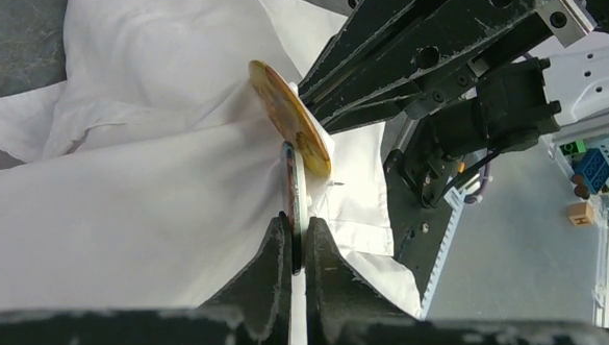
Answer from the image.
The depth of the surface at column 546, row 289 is 66.3 cm.
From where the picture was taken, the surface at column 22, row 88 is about 28.2 cm away.
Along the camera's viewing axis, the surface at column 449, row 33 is 15.9 cm out.
